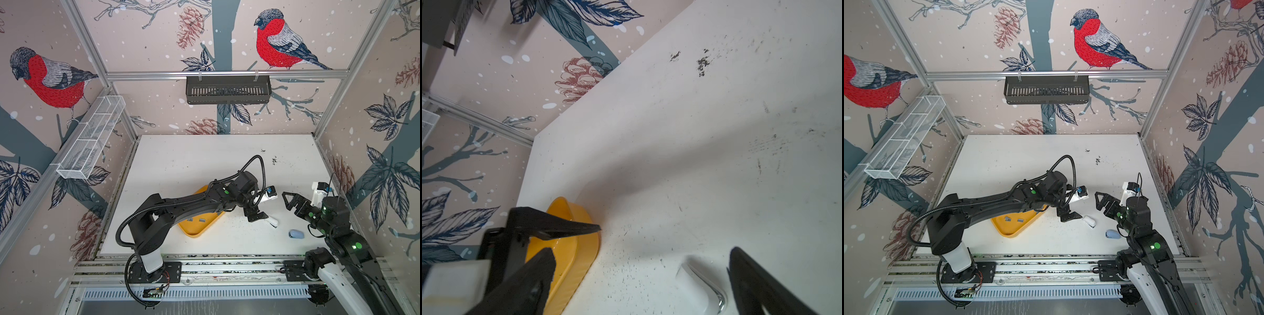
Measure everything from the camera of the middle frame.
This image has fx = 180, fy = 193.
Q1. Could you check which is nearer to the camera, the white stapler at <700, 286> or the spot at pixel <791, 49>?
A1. The white stapler at <700, 286>, by the look of it.

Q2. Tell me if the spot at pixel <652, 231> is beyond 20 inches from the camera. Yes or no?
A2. No.

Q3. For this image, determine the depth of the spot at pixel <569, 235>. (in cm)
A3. The camera is 21.0 centimeters from the spot at pixel <569, 235>.

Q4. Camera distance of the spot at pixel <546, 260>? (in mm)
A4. About 91 millimeters from the camera.

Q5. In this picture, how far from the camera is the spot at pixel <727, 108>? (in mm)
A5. 289 millimeters, roughly.

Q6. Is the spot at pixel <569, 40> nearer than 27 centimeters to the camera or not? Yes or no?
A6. No.

